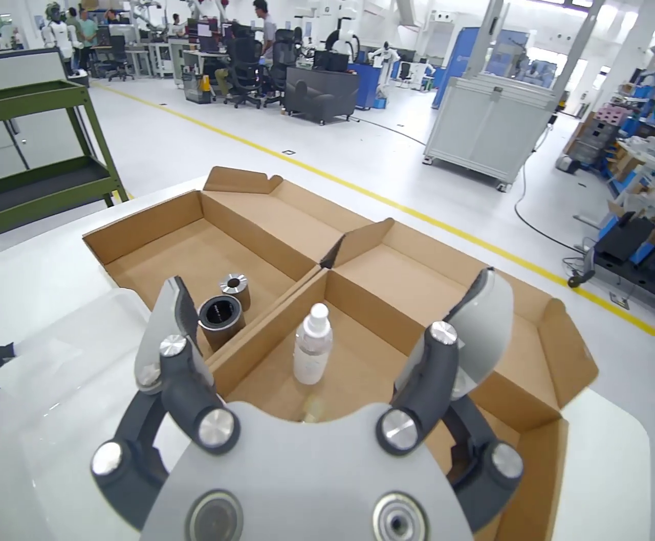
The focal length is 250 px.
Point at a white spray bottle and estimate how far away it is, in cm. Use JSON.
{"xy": [313, 349], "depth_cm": 24.4}
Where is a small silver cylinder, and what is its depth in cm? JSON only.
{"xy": [234, 288], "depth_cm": 33.5}
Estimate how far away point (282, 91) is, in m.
3.814
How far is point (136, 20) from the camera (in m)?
4.310
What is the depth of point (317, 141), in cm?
283.8
